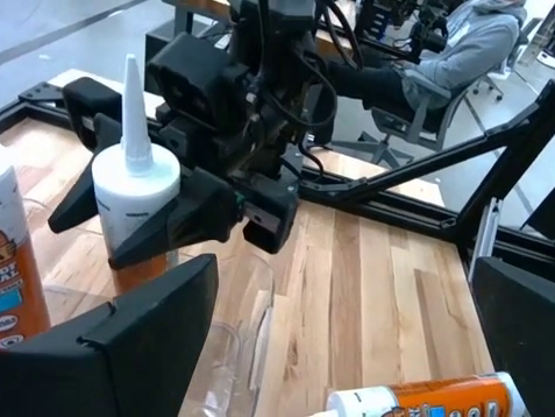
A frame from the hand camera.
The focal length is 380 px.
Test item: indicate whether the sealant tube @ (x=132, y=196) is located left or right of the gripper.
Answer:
From what I can see, left.
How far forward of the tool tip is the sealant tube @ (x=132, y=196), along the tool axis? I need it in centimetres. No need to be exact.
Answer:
Around 11 centimetres to go.
